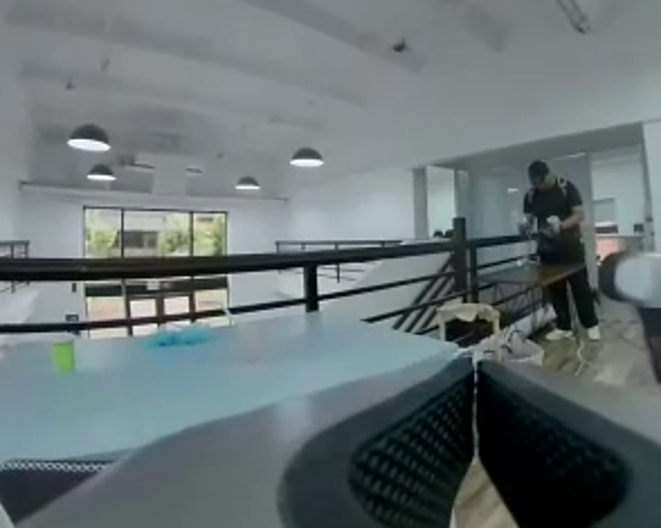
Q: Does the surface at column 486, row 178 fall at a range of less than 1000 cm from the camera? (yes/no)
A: Yes
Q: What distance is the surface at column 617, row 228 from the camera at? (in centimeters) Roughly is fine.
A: Close to 420 cm.
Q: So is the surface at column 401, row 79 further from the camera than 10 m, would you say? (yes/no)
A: No
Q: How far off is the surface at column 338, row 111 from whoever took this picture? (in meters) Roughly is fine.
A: The camera is 6.72 m from the surface at column 338, row 111.
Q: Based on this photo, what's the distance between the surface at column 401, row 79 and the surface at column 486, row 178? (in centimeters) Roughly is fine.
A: About 258 cm.
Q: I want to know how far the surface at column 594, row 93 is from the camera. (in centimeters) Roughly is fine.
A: Roughly 275 cm.
